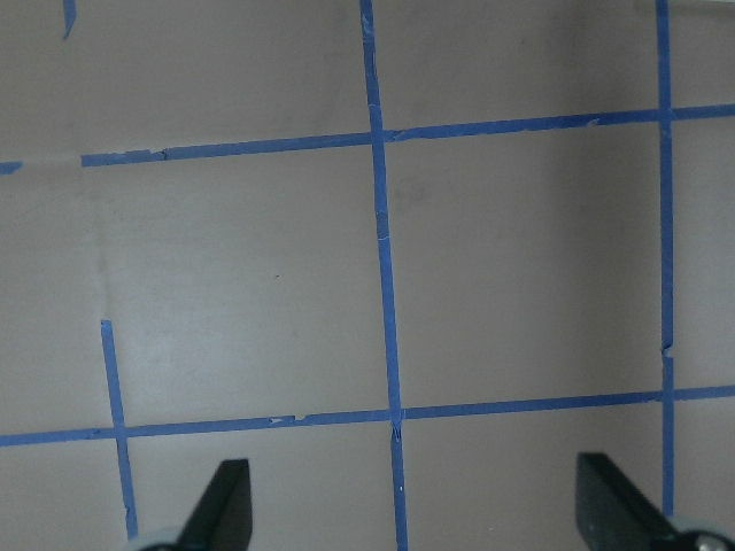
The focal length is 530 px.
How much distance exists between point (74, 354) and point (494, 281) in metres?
0.37

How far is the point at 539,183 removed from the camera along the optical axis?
448 mm

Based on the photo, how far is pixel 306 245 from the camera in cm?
45.7

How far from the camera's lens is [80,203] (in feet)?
1.49

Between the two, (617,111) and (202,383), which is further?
(202,383)

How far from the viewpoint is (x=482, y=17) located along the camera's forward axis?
1.419ft

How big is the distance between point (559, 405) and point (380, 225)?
0.22 meters

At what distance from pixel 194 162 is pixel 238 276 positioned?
0.10 m

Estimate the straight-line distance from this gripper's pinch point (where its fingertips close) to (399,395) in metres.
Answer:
0.32

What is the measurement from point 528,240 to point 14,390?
47.3 cm

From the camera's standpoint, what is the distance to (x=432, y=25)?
17.09 inches

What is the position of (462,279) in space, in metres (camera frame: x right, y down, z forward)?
(0.079, 0.003, 0.459)

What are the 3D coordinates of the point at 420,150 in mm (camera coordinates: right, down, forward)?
(43, -104, 446)

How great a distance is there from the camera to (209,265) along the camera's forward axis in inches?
18.11

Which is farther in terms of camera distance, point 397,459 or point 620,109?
point 397,459

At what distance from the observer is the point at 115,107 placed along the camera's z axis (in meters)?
0.45

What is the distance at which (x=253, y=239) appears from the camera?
18.00 inches

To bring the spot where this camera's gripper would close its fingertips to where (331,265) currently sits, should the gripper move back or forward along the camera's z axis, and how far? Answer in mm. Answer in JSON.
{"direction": "forward", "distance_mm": 299}

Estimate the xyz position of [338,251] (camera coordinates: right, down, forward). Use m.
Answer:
(-0.027, -0.020, 0.458)

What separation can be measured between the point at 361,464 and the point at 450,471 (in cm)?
8.1

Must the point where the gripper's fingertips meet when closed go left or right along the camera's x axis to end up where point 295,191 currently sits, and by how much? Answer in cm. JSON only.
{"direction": "left", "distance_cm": 7.5}

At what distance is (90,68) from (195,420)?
31.4cm

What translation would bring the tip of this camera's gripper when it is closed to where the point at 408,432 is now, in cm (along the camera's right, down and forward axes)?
(2.2, 8.2, 31.6)

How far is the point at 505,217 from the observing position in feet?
1.48

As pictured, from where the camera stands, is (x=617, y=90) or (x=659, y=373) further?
(x=659, y=373)
